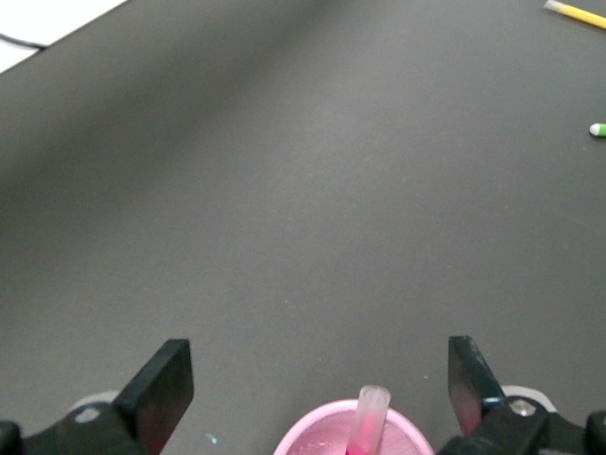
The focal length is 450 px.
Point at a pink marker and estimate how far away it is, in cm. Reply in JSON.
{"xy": [372, 406], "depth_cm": 23.9}
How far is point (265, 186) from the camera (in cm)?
42.6
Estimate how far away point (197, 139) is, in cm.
44.4
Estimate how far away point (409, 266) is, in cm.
40.5
